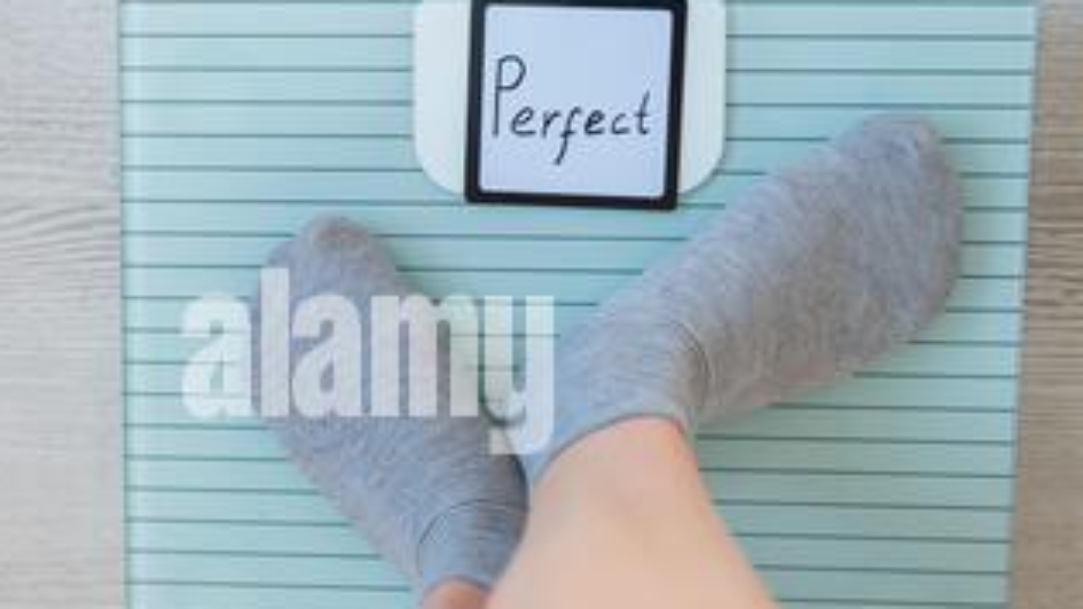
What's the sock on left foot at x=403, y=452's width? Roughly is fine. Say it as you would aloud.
Seventy-four millimetres
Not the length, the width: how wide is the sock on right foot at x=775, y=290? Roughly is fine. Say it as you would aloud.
Seventy-nine millimetres
